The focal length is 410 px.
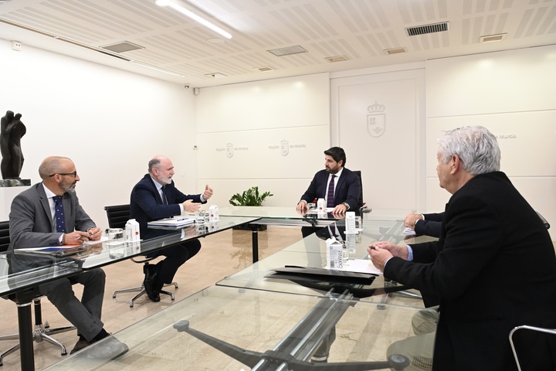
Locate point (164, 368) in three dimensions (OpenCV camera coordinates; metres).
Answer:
(-0.31, 0.51, 1.12)

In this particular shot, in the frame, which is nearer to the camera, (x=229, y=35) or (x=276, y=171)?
(x=229, y=35)

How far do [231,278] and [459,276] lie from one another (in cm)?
100

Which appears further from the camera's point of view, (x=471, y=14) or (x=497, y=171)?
(x=471, y=14)

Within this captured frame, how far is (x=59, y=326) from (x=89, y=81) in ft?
15.8

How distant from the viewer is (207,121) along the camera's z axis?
9.33 meters

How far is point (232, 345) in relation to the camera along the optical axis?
4.26 ft

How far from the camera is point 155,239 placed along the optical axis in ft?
9.48

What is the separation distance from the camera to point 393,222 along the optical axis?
3320 millimetres

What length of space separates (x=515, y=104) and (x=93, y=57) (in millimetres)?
7016

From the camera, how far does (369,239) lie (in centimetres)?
263

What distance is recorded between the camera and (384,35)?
579 centimetres

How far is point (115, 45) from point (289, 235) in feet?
14.3

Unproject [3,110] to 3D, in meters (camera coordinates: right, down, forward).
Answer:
(-3.79, -1.03, 5.59)

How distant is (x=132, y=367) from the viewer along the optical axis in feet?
3.62

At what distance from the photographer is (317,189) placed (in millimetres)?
4730

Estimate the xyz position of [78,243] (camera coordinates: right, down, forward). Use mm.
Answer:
(-1284, 375, 2605)

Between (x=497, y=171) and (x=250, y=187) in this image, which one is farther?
(x=250, y=187)

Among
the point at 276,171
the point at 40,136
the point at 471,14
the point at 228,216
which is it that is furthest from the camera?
the point at 276,171

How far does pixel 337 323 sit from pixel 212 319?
44cm

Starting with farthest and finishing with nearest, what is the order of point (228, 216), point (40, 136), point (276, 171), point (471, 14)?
point (276, 171) → point (40, 136) → point (471, 14) → point (228, 216)

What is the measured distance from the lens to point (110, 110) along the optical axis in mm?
7262

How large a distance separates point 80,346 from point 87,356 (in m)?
1.78
